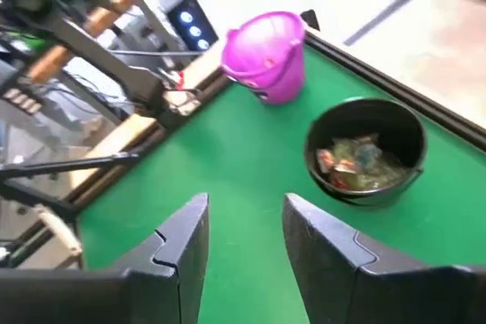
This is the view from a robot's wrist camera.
Side offset from my fingertips to the black bowl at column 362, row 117?
[a] left: 19.1 centimeters [b] right: 19.1 centimeters
b
What is the forward (approach-axis) distance from the jaw tips to the black bowl?
[a] 105.2 centimeters [b] 59.0 centimeters [c] 33.0 centimeters [d] 18.5 centimeters
c
